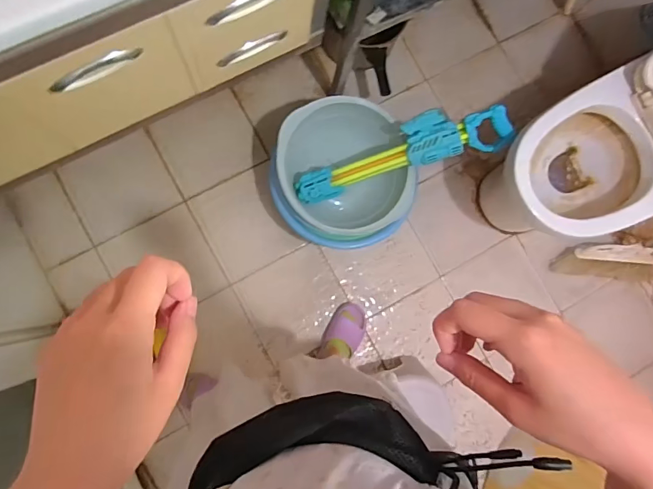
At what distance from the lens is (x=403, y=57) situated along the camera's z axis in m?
1.367

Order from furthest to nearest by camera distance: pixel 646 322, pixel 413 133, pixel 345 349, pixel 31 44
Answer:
pixel 646 322 → pixel 345 349 → pixel 413 133 → pixel 31 44

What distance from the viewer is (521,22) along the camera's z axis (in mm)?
1445

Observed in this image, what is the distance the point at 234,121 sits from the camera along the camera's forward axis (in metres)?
1.287

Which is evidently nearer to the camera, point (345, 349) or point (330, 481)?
point (330, 481)

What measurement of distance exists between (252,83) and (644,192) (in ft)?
3.577

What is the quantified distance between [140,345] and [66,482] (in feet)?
0.231

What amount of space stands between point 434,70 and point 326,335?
0.910 metres

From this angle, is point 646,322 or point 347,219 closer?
point 347,219

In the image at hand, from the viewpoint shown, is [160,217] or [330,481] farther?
[160,217]

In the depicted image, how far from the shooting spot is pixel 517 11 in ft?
4.703

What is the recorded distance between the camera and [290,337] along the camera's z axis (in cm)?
126.7

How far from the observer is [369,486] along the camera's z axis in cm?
35.2

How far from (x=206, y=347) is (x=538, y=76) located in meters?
1.392

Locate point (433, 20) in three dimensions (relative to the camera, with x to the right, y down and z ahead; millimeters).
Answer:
(334, -704, 1364)

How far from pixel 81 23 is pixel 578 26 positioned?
148.1cm

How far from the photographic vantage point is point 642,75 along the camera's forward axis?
0.993 meters

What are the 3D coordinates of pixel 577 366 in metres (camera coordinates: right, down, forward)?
(0.141, 0.069, 0.247)

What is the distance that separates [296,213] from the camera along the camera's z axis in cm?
116.5

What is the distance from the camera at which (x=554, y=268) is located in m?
1.382

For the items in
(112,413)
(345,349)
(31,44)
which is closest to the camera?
(112,413)

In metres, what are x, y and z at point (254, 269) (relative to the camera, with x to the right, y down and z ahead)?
(-0.216, 0.073, 1.269)

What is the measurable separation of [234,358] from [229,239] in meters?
0.347
